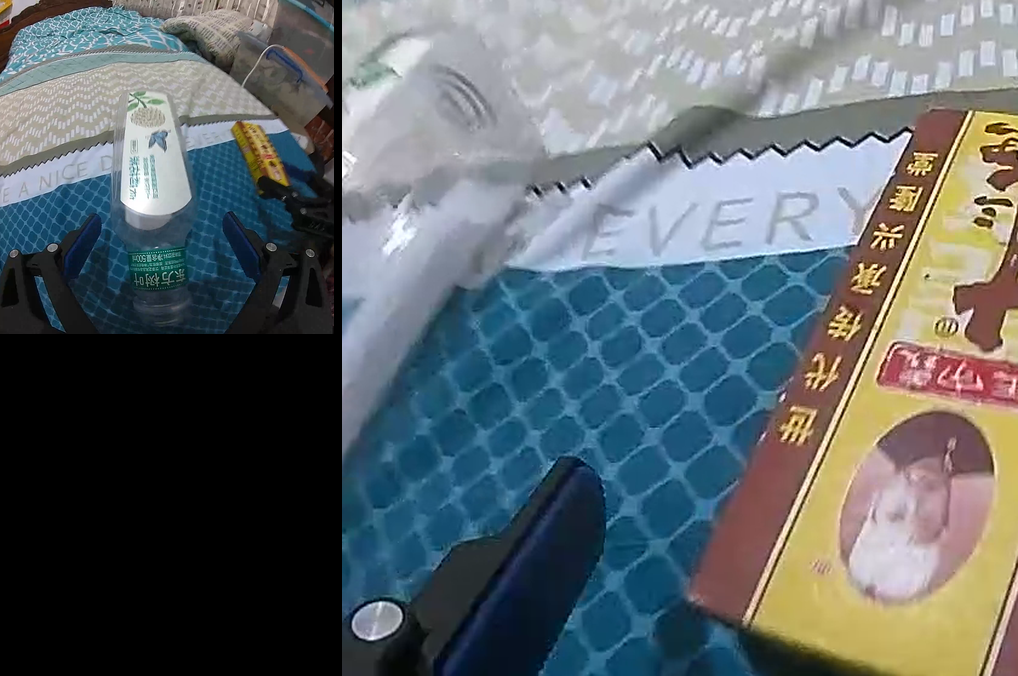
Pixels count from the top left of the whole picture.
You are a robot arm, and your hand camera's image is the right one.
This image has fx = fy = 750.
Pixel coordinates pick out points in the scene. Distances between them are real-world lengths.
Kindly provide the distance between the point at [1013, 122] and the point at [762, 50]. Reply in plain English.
The vector from the point at [1013, 122] to the point at [762, 50] has a length of 13.0 centimetres.

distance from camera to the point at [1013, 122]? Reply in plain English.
The estimated depth of the point at [1013, 122] from the camera is 14.5 centimetres.

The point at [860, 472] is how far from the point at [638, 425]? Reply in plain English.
Measured point to point, the point at [638, 425] and the point at [860, 472] are 6.7 centimetres apart.

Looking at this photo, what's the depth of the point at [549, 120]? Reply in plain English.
Looking through the camera, the point at [549, 120] is about 27.6 centimetres away.

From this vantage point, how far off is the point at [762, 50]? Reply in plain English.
The depth of the point at [762, 50] is 25.4 centimetres.

